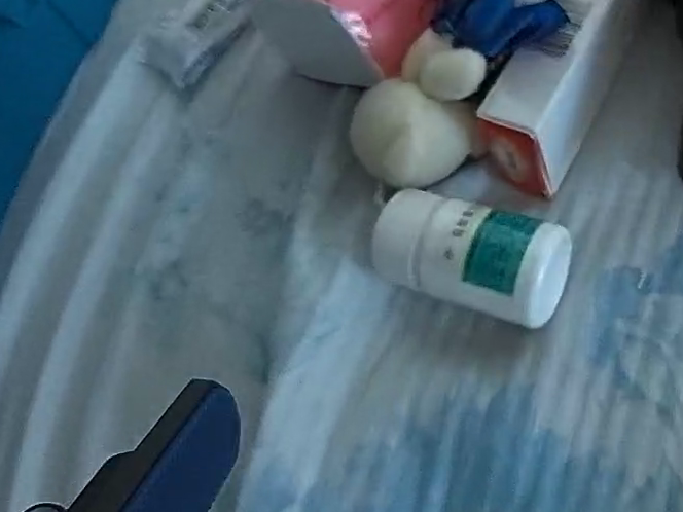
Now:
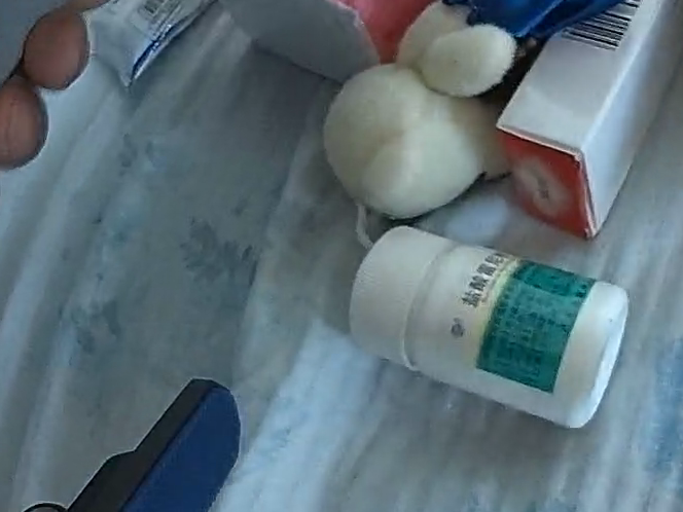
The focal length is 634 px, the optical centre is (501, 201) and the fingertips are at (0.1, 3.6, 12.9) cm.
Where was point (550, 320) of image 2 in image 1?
[510, 246]
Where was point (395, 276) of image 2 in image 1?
[404, 219]
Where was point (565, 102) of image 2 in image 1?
[523, 97]
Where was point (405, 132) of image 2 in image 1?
[411, 127]
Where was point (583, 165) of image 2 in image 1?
[537, 141]
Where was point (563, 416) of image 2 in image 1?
[522, 317]
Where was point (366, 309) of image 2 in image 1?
[383, 243]
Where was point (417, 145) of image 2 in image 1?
[420, 136]
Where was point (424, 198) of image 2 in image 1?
[428, 175]
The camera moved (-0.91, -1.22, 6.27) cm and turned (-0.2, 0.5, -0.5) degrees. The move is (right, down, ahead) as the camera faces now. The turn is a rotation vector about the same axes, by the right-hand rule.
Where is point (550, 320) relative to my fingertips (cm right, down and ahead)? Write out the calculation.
Same point in image 1: (510, 246)
Lens distortion: small
Corrected for the turn = (510, 246) rotated by (0.2, -0.5, 0.5) degrees = (504, 244)
Shift in y = 244 - 320 = -76 px
Pixels from centre = 244 - 201 = 43 px
Depth = (focal length · move down - pixels from centre · move ahead) / shift = (634 · (-1.22) - 43 · 6.27) / (-76) = (-773.48 - 269.61) / (-76) = -1043.09 / (-76) = 13.7 cm
Right of the camera = (x - centre x) · depth / focal length = (550 - 501) · 13.7 / 634 = 1.1 cm
Down from the camera = (y - centre y) · depth / focal length = (320 - 201) · 13.7 / 634 = 2.6 cm
Offset = (right, down, depth) - fingertips = (1.1, 2.6, 13.7) - (0.1, 3.6, 12.9) = (1.0, -1.0, 0.8) cm
Between the fingers? maybe
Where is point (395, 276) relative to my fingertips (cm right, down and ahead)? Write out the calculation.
Same point in image 1: (404, 219)
Lens distortion: small
Corrected for the turn = (404, 219) rotated by (0.2, -0.5, 0.5) degrees = (398, 216)
Shift in y = 216 - 276 = -60 px
Pixels from centre = 216 - 201 = 15 px
Depth = (focal length · move down - pixels from centre · move ahead) / shift = (634 · (-1.22) - 15 · 6.27) / (-60) = (-773.48 - 94.05) / (-60) = -867.53 / (-60) = 14.5 cm
Right of the camera = (x - centre x) · depth / focal length = (395 - 501) · 14.5 / 634 = -2.4 cm
Down from the camera = (y - centre y) · depth / focal length = (276 - 201) · 14.5 / 634 = 1.7 cm
Offset = (right, down, depth) - fingertips = (-2.4, 1.7, 14.5) - (0.1, 3.6, 12.9) = (-2.5, -1.9, 1.6) cm
Between the fingers? no
